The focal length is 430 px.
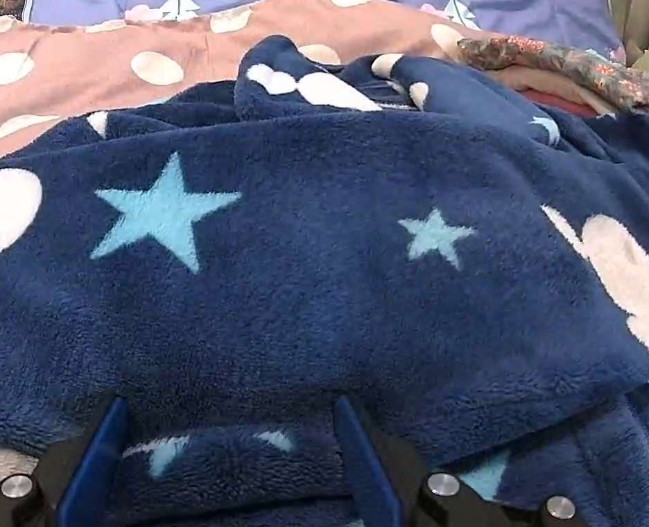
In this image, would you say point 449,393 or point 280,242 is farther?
point 280,242

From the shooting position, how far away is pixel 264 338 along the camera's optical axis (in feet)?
0.38

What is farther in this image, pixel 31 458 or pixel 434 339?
pixel 434 339

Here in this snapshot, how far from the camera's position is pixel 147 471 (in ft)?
0.29

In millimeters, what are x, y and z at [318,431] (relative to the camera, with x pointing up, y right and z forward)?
(-43, 0, 103)

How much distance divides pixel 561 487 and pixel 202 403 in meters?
0.10

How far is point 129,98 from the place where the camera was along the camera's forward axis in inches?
15.50

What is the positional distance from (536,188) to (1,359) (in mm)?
208

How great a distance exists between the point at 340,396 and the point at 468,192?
0.312ft

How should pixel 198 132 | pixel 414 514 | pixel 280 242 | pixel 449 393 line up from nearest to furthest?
pixel 414 514, pixel 449 393, pixel 280 242, pixel 198 132

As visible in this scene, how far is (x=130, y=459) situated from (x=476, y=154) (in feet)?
0.54

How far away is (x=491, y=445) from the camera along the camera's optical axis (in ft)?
0.34

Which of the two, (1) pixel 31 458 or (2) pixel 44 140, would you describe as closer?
(1) pixel 31 458

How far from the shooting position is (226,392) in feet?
0.35

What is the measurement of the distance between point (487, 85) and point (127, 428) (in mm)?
278

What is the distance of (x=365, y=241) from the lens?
13.9 centimetres

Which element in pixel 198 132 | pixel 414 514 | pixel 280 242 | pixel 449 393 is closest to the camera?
pixel 414 514

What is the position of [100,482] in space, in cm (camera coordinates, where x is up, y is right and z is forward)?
(-4.9, -4.8, 7.6)

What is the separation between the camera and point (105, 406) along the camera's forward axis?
3.56 inches

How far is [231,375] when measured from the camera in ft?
0.36

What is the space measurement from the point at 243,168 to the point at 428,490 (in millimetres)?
121

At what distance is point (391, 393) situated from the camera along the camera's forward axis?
4.46 inches

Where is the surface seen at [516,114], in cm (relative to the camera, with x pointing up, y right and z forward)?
(8.9, 11.9, 22.8)
